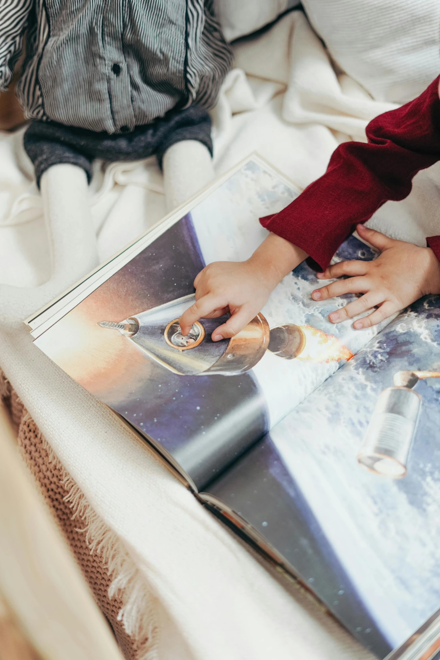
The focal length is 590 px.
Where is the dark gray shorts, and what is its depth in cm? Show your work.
Position in the image: (113, 146)
Opposite edges: (26, 152), (210, 128)
Size in pixels = √((210 − 26)² + (152 − 128)²) = 186 px
Real size ≈ 18.0 cm
Depth = focal length × real size ÷ size in pixels = 590 × 18.0 ÷ 186 = 57.1 cm
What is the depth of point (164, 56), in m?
0.540
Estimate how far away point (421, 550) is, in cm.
36.5
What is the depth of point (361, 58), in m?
0.587
